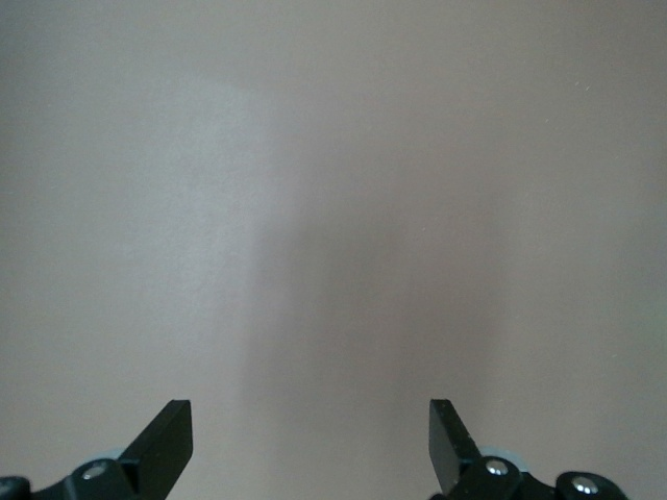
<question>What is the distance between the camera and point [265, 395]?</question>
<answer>399 mm</answer>
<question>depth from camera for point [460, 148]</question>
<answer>402 mm</answer>
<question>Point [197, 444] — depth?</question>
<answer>390 mm</answer>
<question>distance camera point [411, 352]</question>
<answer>417 mm</answer>
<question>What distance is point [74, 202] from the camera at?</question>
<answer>367 mm</answer>
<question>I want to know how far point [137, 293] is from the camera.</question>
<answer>378 mm</answer>
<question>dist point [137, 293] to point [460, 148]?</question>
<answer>342 mm</answer>
